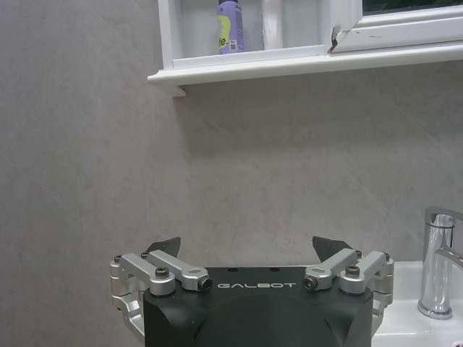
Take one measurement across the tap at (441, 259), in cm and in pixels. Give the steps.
True size ≈ 19.6 cm
Opposite edges: (437, 319), (446, 209)
Size in the image = √((446 − 437)² + (319 − 209)²) = 110 px
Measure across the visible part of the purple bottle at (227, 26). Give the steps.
True size ≈ 3.7 cm
Opposite edges: (220, 27), (241, 26)
Size in the image = √((241 − 220)² + (27 − 26)²) = 21 px
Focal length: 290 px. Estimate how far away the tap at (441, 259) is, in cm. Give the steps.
Depth = focal length × true size / size in the image = 290 × 19.6 / 110 = 51.7 cm
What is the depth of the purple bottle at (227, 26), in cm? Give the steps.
Depth = focal length × true size / size in the image = 290 × 3.7 / 21 = 51.1 cm
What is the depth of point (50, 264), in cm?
65.3
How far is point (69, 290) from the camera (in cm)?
65.4
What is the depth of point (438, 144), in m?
0.55
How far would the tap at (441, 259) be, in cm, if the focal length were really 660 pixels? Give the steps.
Depth = focal length × true size / size in the image = 660 × 19.6 / 110 = 117.6 cm
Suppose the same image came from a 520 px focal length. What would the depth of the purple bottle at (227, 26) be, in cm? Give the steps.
Depth = focal length × true size / size in the image = 520 × 3.7 / 21 = 91.6 cm
